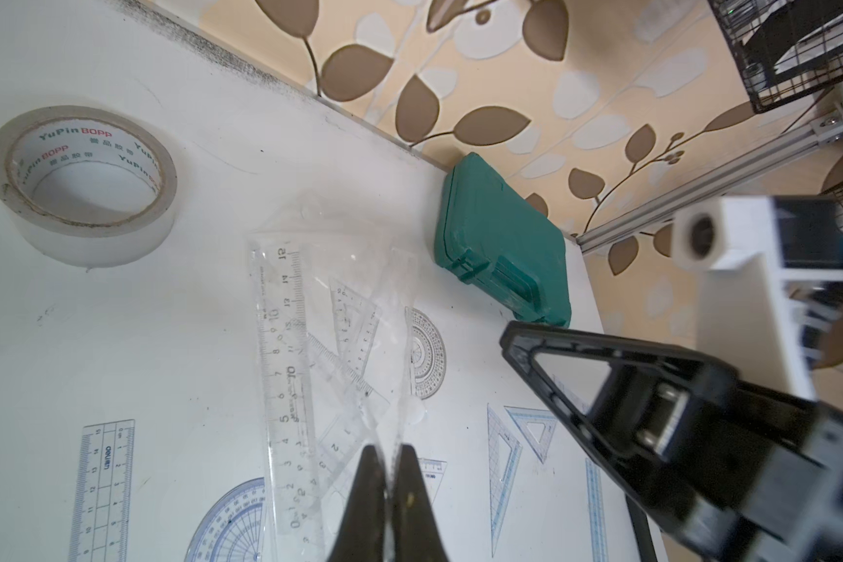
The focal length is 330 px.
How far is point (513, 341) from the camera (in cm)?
17.8
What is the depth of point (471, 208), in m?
0.447
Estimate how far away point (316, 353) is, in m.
0.311
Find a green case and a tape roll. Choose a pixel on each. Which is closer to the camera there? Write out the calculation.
Green case: pixel (499, 244), depth ≈ 45.7 cm
Tape roll: pixel (55, 150), depth ≈ 23.4 cm
Compare the depths: 23.4 < 45.7
Answer: tape roll
